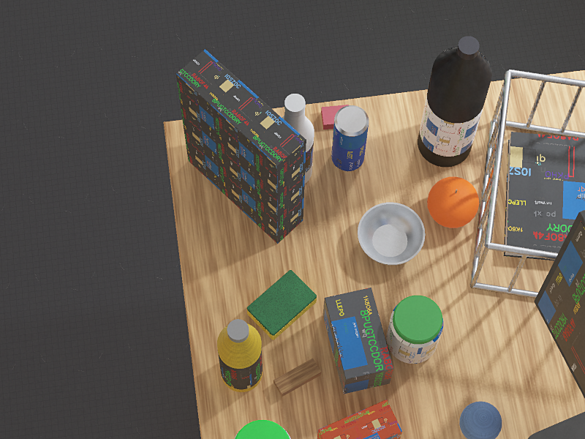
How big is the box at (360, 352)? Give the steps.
True span ≈ 14.4 cm
Edges: (345, 293), (369, 387)
Span in pixels = √((369 − 345)² + (387 − 293)²) = 97 px
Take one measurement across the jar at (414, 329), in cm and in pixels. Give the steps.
True span ≈ 7.7 cm
Edges: (389, 323), (440, 335)
Span in pixels = √((440 − 389)² + (335 − 323)²) = 52 px
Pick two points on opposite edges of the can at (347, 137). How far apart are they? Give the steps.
True span ≈ 5.1 cm
Edges: (333, 136), (366, 139)
Span in pixels = √((366 − 333)² + (139 − 136)²) = 33 px
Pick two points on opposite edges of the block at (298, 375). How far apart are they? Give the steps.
True span ≈ 6.9 cm
Edges: (277, 388), (317, 365)
Span in pixels = √((317 − 277)² + (388 − 365)²) = 46 px
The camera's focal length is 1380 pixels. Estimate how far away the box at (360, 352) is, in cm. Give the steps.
Depth = focal length × true span / span in pixels = 1380 × 14.4 / 97 = 204.9 cm
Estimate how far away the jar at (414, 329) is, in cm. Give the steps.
Depth = focal length × true span / span in pixels = 1380 × 7.7 / 52 = 204.3 cm
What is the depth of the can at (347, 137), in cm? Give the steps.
Depth = focal length × true span / span in pixels = 1380 × 5.1 / 33 = 213.3 cm
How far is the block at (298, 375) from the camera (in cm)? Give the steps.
Depth = focal length × true span / span in pixels = 1380 × 6.9 / 46 = 207.0 cm
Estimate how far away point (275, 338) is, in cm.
209.4
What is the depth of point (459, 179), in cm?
213.3
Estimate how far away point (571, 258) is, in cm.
177.4
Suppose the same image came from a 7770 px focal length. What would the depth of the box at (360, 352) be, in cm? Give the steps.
Depth = focal length × true span / span in pixels = 7770 × 14.4 / 97 = 1153.5 cm
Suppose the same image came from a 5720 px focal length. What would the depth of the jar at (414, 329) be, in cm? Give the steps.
Depth = focal length × true span / span in pixels = 5720 × 7.7 / 52 = 847.0 cm
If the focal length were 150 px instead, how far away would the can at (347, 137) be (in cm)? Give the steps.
Depth = focal length × true span / span in pixels = 150 × 5.1 / 33 = 23.2 cm
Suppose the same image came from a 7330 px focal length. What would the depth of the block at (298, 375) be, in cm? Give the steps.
Depth = focal length × true span / span in pixels = 7330 × 6.9 / 46 = 1099.5 cm
